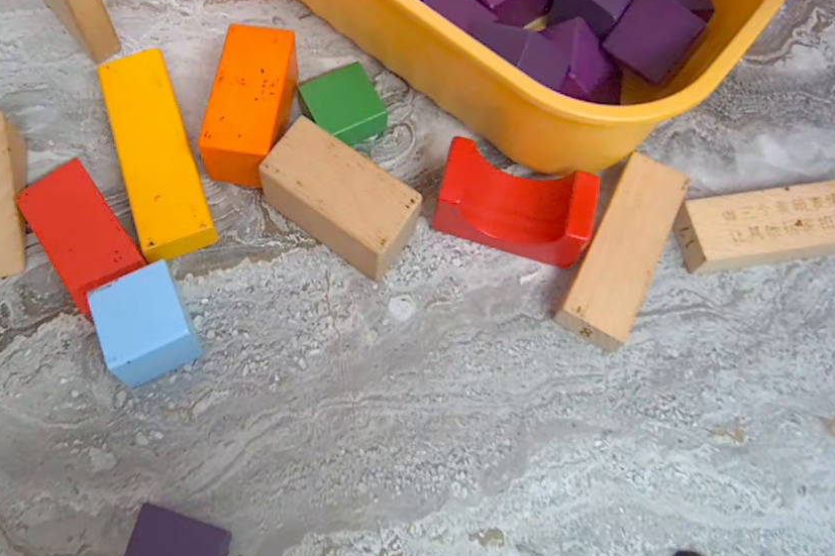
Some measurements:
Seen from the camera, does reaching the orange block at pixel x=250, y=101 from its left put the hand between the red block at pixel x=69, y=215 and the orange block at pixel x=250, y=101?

yes

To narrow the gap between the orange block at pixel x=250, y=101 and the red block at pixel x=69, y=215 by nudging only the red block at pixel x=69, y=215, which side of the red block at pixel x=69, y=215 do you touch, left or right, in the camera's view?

left

